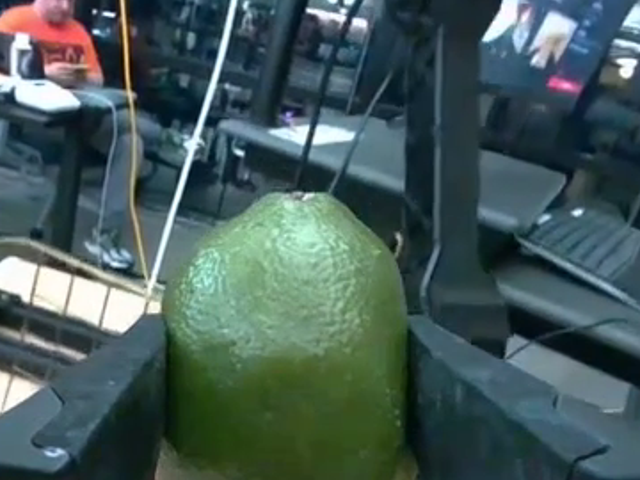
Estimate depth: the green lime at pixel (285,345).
0.090 meters
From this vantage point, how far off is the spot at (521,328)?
0.720 meters
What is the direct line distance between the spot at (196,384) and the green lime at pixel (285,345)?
0.016 meters
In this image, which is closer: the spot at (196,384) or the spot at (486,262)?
the spot at (196,384)
